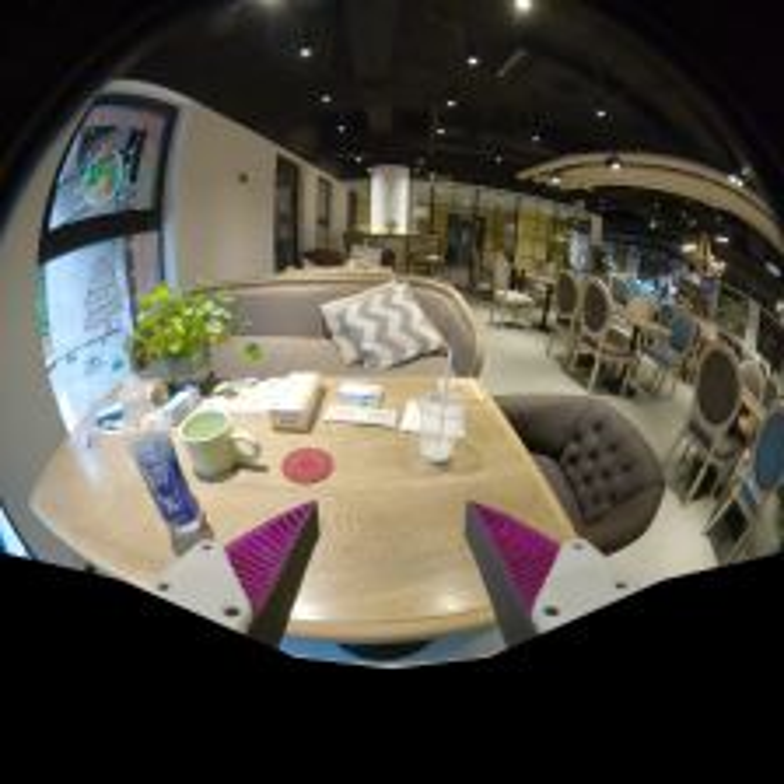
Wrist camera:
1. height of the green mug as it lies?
It's 8.0 centimetres tall.
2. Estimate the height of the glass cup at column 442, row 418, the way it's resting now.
It's 11.5 centimetres tall.
